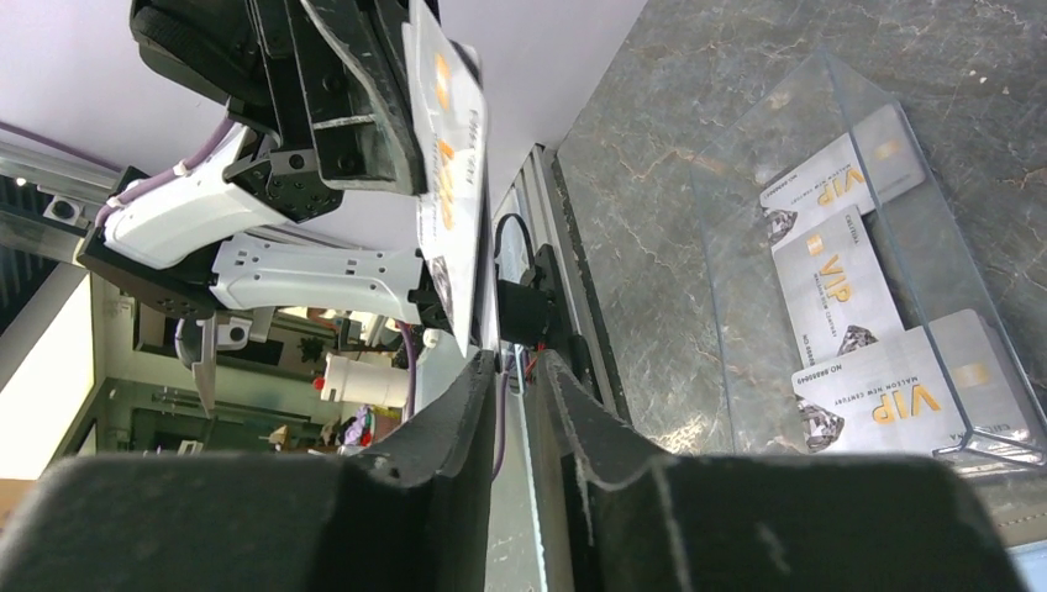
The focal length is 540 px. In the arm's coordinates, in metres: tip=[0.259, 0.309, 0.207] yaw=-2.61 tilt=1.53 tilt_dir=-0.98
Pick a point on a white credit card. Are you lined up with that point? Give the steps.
White credit card: pixel (841, 307)
Where the gripper would land if it went straight down: (918, 466)
Offset right in the picture ≈ -0.003 m
Offset up in the picture ≈ 0.085 m
Picture right, in the arm's axes = (cos(yaw), sin(yaw)) = (cos(-2.61), sin(-2.61)) = (-0.862, -0.507)
Picture up, in the arm's axes = (-sin(yaw), cos(yaw)) = (0.507, -0.862)
Move = offset right · picture right + offset up · picture up = -0.003 · (-0.862, -0.507) + 0.085 · (0.507, -0.862) = (0.046, -0.072) m
Target = tip + move = (0.259, 0.309) + (0.046, -0.072) = (0.305, 0.237) m
Distance to move = √(0.046² + (-0.072)²) = 0.085 m
Lined up (within 0.02 m)? 0.085 ≥ 0.02, so no
